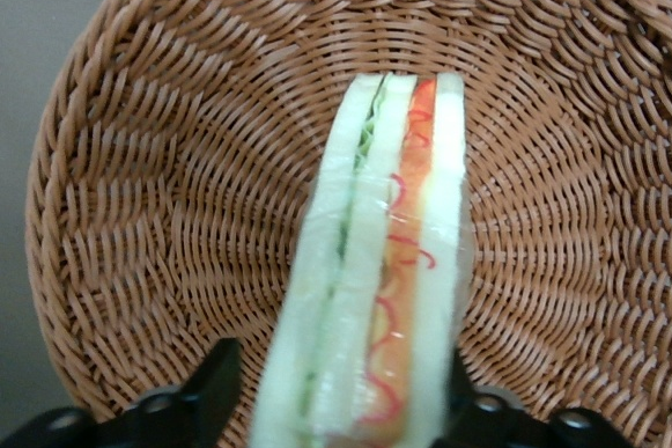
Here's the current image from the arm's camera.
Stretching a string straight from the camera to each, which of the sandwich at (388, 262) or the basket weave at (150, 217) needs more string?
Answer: The basket weave
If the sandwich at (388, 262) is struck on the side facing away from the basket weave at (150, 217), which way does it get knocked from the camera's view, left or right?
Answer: Left
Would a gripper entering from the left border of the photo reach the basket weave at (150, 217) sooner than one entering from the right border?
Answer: Yes
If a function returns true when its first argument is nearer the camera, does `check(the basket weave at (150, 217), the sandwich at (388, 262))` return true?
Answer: No
